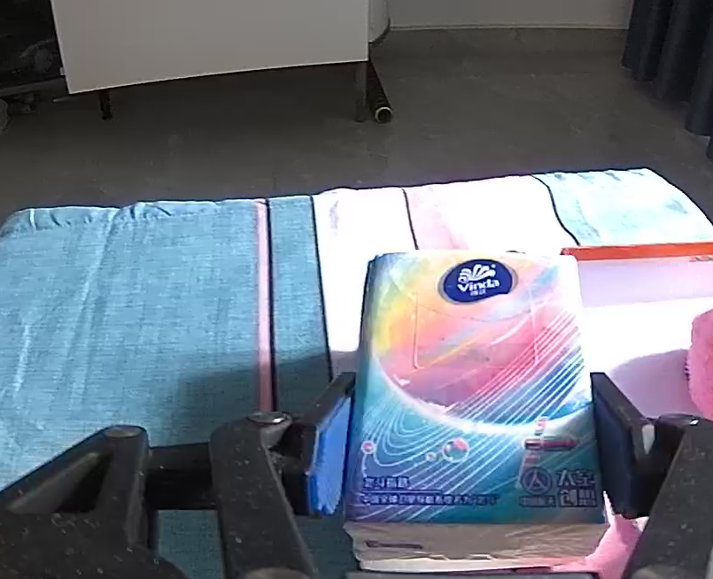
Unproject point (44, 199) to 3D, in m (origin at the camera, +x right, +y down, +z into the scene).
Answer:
(-0.646, -0.168, 1.241)

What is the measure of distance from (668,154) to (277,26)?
2.802 ft

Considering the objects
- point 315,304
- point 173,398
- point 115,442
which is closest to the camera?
point 115,442

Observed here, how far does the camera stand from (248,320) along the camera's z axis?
417mm

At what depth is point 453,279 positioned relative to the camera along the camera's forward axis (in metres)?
0.150

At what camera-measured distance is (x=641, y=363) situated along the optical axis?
359 mm

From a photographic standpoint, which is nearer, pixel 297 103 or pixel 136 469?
pixel 136 469

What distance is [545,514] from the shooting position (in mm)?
113

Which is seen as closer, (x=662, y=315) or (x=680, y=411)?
(x=680, y=411)

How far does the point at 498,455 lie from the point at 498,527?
1.4 cm

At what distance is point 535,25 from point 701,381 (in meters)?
1.574

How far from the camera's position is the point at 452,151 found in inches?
51.95

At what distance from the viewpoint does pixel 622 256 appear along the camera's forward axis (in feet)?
1.223

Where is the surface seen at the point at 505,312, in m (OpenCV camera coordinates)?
(0.032, 0.005, 0.142)

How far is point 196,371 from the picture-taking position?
0.386m

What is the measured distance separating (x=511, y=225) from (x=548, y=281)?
334mm

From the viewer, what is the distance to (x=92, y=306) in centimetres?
43.0

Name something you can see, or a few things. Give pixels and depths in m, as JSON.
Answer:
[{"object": "tissue pack", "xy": [473, 386], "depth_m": 0.130}, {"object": "tabletop", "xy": [105, 306], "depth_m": 0.430}]
